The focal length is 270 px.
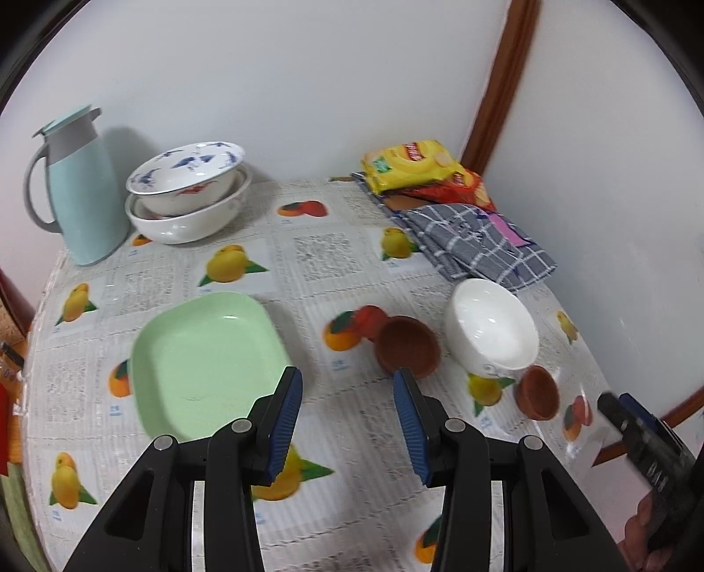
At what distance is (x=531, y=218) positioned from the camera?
52.9 cm

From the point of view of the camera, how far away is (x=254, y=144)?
16.09 inches

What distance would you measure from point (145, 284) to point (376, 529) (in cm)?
36.9

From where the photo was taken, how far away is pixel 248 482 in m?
0.063

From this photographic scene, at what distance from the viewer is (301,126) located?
1.377 feet

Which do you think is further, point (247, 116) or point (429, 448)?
point (247, 116)

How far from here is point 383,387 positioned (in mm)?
258

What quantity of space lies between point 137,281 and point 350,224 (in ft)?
1.065

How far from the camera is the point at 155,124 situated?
0.285 metres

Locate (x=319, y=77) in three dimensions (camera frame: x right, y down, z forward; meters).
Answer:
(-0.050, -0.407, 0.352)

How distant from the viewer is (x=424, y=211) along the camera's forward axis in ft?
1.294

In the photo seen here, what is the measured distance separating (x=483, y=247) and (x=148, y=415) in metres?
0.486

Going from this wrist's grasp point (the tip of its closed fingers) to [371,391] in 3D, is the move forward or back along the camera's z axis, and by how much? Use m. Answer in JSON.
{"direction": "forward", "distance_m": 0.123}

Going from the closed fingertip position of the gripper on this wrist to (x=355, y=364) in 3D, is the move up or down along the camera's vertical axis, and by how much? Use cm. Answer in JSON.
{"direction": "down", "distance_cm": 2.4}

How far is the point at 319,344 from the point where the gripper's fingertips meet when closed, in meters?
0.147

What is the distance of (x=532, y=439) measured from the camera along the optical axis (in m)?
0.064

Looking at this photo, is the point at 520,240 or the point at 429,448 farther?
the point at 520,240

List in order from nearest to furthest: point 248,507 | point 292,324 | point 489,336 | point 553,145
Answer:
point 248,507 → point 292,324 → point 489,336 → point 553,145

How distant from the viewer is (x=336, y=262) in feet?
1.160

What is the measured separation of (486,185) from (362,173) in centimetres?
37.5

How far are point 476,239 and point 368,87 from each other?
0.358 meters

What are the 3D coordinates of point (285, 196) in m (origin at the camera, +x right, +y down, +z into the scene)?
(-0.109, -0.192, 0.440)

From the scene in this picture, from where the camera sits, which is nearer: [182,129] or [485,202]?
[182,129]

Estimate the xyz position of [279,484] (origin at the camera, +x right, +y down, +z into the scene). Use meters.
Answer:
(-0.056, 0.147, 0.184)

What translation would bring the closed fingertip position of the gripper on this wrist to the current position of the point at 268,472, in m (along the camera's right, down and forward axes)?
(-0.023, 0.013, -0.065)

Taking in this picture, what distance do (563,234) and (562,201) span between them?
7.6 centimetres

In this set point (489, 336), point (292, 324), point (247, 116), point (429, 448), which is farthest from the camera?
point (247, 116)
